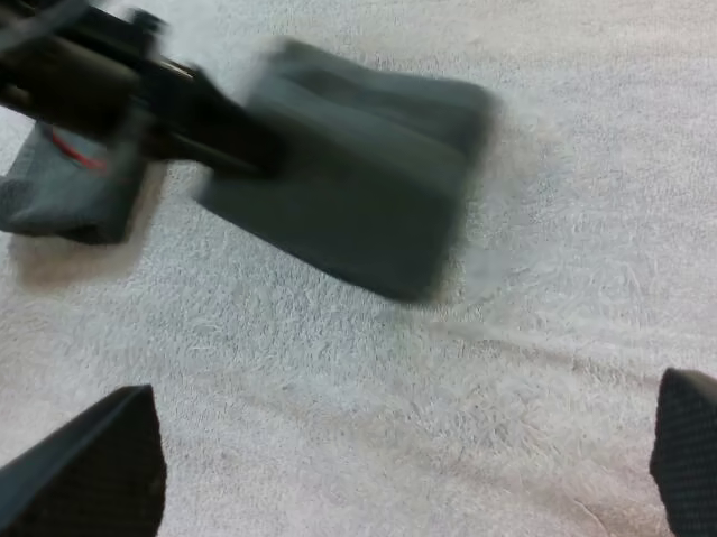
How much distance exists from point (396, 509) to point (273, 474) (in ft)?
0.272

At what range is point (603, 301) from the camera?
0.373 m

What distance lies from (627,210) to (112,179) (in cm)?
38.1

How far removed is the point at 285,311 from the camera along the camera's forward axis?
0.457m

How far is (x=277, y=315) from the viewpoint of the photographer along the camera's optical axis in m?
0.459

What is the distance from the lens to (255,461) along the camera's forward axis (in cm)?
42.3

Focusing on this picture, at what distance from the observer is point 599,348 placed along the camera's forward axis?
36.4cm

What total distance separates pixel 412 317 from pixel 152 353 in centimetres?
19.8

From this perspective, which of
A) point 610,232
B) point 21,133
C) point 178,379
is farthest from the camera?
point 21,133

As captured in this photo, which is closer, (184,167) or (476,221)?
(476,221)

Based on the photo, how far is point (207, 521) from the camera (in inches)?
16.56

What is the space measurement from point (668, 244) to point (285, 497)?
0.260 metres

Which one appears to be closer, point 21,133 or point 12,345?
point 12,345

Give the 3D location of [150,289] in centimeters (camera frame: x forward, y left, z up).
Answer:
(51.6, 15.5, -1.6)

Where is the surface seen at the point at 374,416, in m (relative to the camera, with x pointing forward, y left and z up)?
(0.402, -0.009, -0.087)

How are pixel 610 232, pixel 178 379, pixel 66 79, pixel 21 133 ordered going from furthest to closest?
pixel 21 133
pixel 178 379
pixel 610 232
pixel 66 79

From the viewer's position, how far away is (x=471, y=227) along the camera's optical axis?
0.424 m

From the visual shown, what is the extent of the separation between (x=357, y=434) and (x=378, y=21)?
0.312 meters

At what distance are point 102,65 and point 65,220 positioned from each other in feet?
0.890

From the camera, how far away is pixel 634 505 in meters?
0.329

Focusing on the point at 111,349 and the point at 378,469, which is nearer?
the point at 378,469

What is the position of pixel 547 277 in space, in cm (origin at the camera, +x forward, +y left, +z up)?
(39.1, -10.8, -0.5)

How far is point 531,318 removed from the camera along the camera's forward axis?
38.5 centimetres
